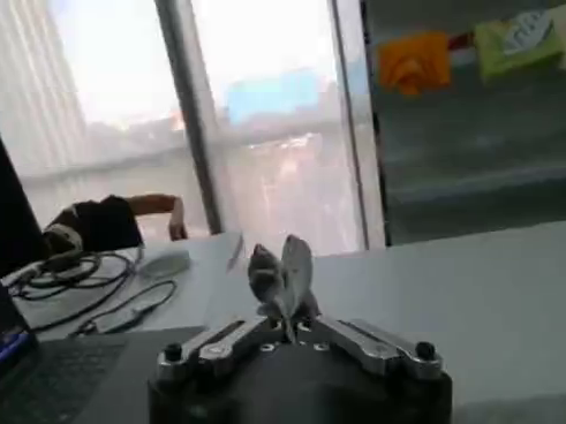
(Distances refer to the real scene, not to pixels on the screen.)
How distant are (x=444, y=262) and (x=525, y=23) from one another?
0.846 meters

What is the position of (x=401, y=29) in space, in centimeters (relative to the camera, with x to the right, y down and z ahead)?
(43.0, -66.5, 140.9)

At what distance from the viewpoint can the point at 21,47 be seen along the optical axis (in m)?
1.755

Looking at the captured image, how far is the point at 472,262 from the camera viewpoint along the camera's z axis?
548 millimetres

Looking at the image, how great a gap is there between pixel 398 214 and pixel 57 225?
4.516ft

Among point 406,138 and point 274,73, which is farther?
point 274,73

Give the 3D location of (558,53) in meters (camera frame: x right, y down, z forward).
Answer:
(0.718, -0.413, 1.029)

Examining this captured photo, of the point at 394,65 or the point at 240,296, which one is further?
the point at 394,65

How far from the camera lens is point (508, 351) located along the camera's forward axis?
370mm

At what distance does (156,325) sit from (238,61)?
4.612ft

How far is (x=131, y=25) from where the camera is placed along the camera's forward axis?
1.687 metres

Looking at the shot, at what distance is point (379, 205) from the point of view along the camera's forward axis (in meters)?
1.103

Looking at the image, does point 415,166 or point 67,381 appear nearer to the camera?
point 67,381

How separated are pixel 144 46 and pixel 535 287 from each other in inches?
69.59

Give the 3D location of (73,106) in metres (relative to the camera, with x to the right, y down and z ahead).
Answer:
(-1.031, -0.518, 1.814)

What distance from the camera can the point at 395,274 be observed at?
552 mm

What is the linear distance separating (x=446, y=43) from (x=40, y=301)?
1148 mm

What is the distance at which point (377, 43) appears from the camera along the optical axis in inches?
55.96

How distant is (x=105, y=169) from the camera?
6.206 feet

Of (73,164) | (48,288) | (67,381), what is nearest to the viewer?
(67,381)

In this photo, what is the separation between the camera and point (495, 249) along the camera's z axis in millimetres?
573

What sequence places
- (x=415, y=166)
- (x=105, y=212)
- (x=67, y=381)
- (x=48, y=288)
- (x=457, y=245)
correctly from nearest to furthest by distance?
(x=67, y=381) → (x=457, y=245) → (x=48, y=288) → (x=415, y=166) → (x=105, y=212)

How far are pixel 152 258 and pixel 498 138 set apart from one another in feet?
4.456
